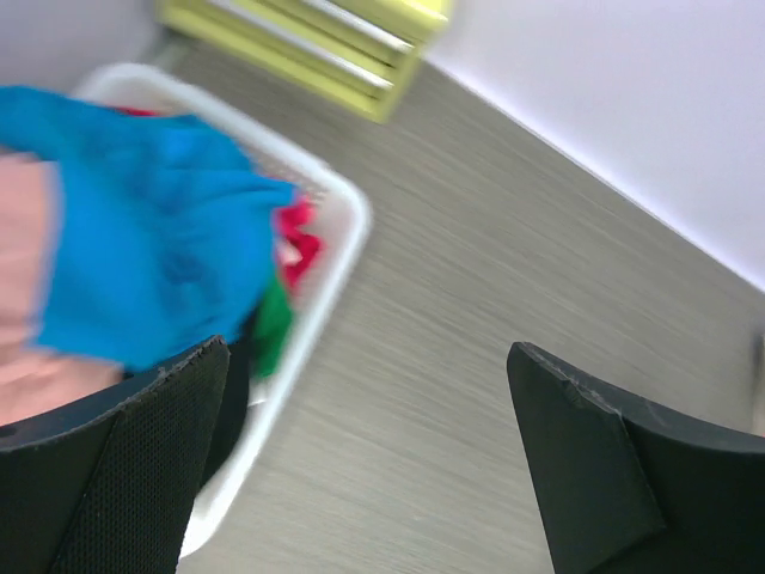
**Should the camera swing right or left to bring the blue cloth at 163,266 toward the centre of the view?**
left

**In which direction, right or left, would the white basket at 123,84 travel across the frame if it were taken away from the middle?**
left

